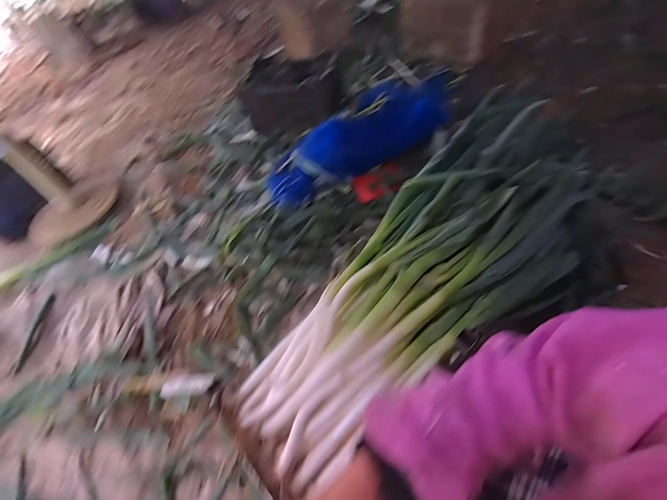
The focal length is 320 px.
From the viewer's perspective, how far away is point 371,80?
182.2 centimetres

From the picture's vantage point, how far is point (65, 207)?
4.733 ft

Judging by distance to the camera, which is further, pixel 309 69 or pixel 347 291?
pixel 309 69

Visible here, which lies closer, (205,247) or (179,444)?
(179,444)

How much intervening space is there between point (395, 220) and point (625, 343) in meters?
0.42

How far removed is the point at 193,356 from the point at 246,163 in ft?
2.99

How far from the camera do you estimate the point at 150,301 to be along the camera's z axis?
1111 millimetres

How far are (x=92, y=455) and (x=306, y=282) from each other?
2.413 ft

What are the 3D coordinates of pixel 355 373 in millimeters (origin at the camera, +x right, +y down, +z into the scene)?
(41, 225, 582)

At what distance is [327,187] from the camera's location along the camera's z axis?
1217mm

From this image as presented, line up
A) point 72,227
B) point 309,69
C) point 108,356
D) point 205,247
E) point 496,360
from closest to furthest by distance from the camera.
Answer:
point 496,360, point 108,356, point 205,247, point 72,227, point 309,69

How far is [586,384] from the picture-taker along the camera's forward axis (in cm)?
23.7

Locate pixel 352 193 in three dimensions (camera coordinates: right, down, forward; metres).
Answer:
(0.073, -0.224, 1.239)

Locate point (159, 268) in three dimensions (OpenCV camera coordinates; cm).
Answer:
(-65.4, 6.9, 119.6)

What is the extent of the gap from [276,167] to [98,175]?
0.94 metres

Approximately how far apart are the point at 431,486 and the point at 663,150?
1796 mm

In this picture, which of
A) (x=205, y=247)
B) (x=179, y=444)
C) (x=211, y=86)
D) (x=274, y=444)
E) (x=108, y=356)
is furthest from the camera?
(x=211, y=86)

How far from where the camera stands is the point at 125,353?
1001 mm

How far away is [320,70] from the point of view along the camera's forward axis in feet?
5.33

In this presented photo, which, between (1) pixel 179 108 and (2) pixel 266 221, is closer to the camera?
(2) pixel 266 221

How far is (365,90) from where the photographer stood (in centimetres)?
162.6

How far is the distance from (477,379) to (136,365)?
41.04 inches

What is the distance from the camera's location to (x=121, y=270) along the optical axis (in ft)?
3.98
